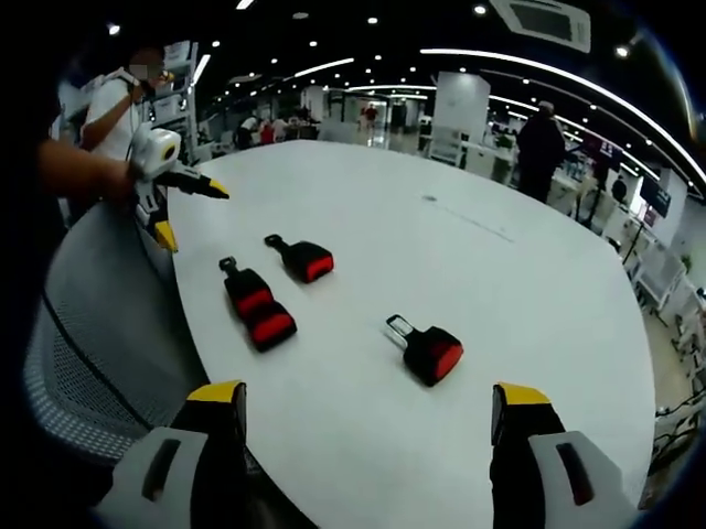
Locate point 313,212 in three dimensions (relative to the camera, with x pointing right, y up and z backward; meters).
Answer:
(-0.107, 0.141, -0.522)

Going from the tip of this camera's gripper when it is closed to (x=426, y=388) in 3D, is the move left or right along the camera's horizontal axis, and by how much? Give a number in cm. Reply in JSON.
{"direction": "right", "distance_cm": 6.4}

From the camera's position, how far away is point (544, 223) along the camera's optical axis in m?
0.605

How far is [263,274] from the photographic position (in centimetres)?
34.1

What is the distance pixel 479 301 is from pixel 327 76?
7.006 meters

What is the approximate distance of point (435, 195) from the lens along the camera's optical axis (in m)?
0.657

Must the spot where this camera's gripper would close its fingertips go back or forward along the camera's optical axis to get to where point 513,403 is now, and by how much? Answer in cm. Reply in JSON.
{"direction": "back", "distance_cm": 5.4}

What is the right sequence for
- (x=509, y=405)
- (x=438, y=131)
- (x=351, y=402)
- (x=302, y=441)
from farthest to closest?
1. (x=438, y=131)
2. (x=351, y=402)
3. (x=302, y=441)
4. (x=509, y=405)

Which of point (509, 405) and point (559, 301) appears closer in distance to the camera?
point (509, 405)

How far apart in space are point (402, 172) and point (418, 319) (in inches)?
29.43

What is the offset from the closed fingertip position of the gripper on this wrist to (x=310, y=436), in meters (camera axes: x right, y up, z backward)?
(-0.048, -0.085, -0.044)

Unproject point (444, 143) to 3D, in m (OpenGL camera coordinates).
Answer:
(1.195, 1.845, -2.823)

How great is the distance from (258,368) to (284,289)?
0.416 ft

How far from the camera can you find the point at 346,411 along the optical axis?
192 mm

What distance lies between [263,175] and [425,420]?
0.928 meters

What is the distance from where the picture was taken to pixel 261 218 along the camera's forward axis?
1.626ft

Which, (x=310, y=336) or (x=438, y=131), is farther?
(x=438, y=131)

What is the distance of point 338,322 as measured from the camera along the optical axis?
277 mm

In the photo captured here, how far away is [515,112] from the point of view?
11.593ft

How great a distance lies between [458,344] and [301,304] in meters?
0.197

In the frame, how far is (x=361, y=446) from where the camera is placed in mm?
165

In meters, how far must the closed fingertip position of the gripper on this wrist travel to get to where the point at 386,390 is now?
0.104

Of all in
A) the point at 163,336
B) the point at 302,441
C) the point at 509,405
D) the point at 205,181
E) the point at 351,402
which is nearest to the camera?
the point at 509,405

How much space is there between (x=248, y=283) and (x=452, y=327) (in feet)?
0.867

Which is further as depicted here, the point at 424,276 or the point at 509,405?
the point at 424,276

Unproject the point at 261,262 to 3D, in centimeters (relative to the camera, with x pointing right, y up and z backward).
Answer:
(-16.2, 1.7, -36.5)

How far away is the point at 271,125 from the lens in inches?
152.99
